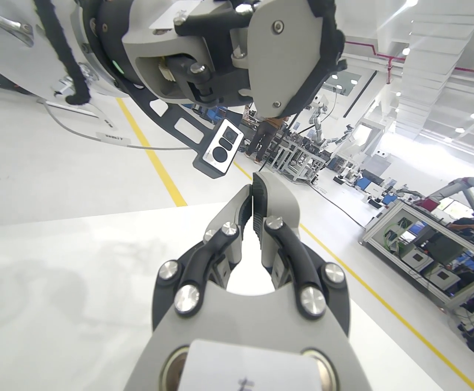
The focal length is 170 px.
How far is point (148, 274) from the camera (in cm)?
26.2
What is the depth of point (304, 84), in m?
0.096
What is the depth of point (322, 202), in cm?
376.1
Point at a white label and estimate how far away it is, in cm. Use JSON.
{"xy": [214, 366], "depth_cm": 4.4}
